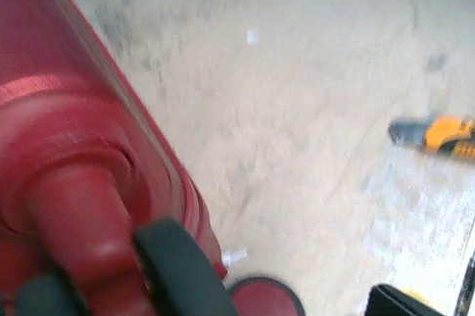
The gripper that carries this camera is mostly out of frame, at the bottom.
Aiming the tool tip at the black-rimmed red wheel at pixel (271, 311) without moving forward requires 66 mm right and 146 mm down.
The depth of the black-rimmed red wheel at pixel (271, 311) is 283 mm.
